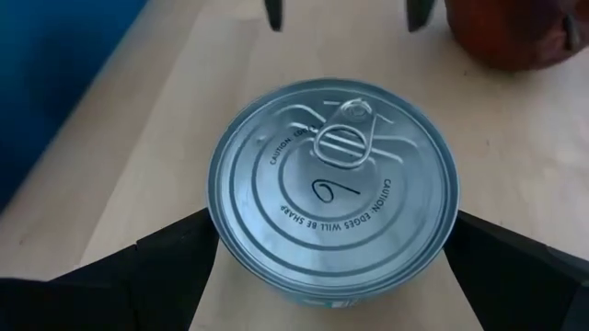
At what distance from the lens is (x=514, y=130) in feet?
0.50

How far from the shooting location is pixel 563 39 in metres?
0.14

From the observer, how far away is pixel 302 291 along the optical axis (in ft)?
0.26

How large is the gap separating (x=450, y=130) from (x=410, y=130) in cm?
7.4

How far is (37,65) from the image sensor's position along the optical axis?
15.0cm

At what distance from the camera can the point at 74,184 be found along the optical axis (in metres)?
0.15

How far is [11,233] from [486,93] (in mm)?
250

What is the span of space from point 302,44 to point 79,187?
5.92 inches

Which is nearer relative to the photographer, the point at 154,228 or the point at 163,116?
the point at 154,228

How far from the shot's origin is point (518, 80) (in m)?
0.17

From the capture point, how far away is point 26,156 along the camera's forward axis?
0.493 ft

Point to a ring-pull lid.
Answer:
(333, 188)

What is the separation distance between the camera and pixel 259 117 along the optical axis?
0.10 metres

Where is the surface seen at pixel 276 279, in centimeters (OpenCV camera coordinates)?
(-0.6, 3.0, 7.9)

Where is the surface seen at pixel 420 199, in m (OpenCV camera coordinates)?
(0.036, 0.009, 0.086)

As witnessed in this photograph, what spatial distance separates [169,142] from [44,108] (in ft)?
0.23

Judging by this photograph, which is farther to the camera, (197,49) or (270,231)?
(197,49)
